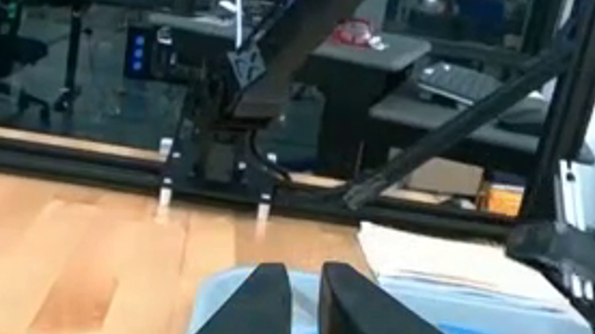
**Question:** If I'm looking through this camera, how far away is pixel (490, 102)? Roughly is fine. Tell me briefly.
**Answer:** Roughly 837mm from the viewpoint.

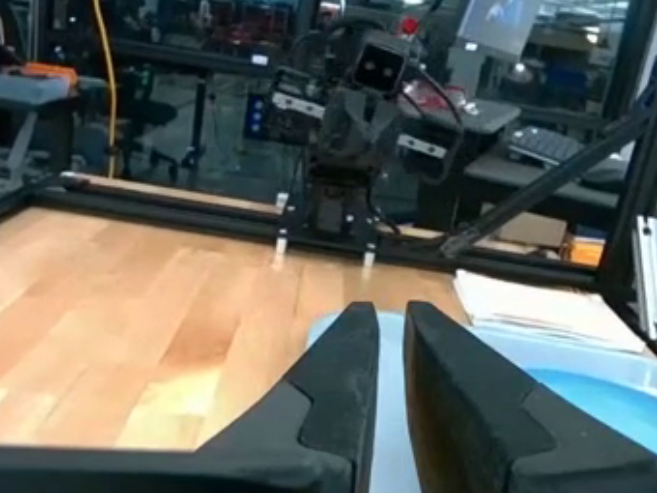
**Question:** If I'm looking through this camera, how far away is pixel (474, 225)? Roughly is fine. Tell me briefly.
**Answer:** Roughly 838mm from the viewpoint.

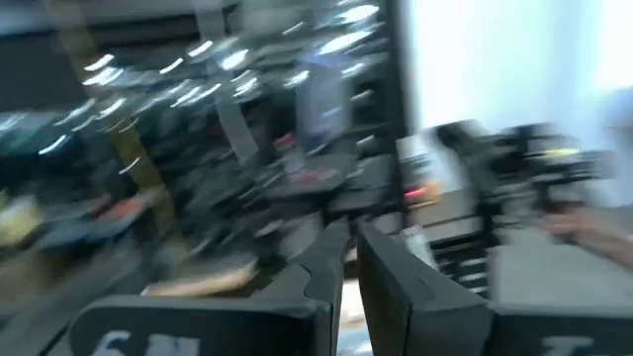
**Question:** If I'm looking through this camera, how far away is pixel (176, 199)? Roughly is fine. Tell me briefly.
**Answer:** Roughly 2929mm from the viewpoint.

